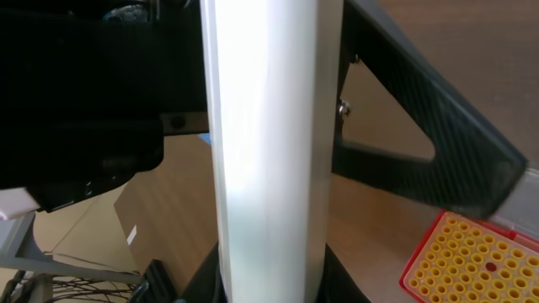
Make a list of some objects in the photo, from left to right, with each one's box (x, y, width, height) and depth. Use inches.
1. red and yellow tray: [399, 212, 140, 91]; 8.9 in
2. clear plastic lid: [489, 164, 50, 76]; 10.0 in

